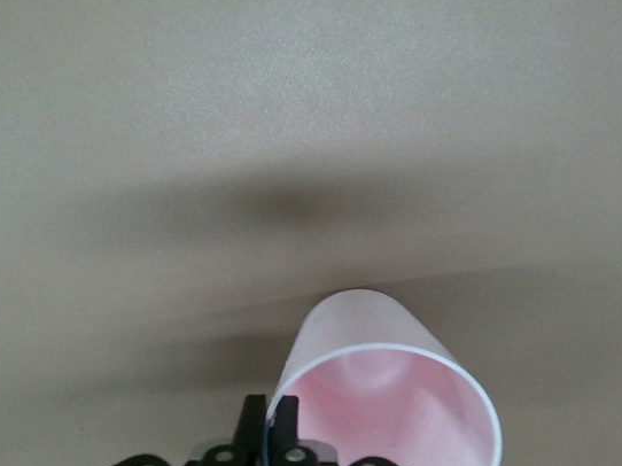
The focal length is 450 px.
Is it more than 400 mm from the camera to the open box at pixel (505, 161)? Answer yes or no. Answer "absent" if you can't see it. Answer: absent
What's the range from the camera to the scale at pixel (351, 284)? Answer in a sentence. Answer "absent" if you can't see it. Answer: absent
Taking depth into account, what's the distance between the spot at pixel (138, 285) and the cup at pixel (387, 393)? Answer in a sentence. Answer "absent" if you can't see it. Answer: My estimate is 133 mm.
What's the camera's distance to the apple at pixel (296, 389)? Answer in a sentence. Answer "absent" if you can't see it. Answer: absent
